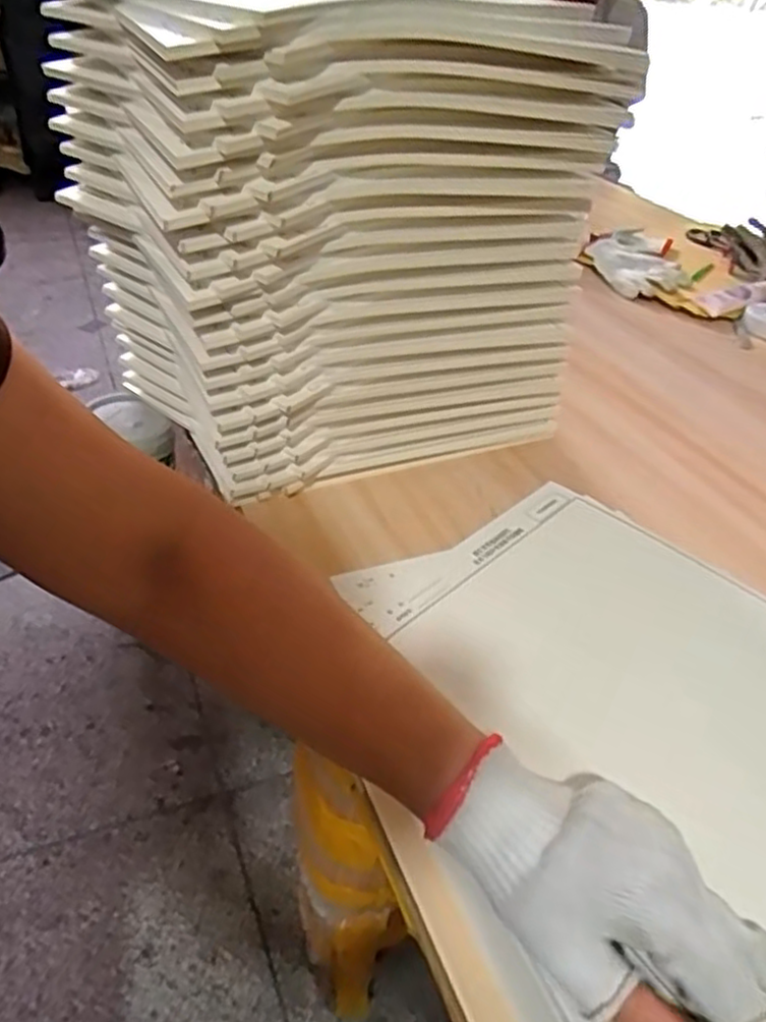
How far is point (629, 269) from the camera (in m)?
1.28
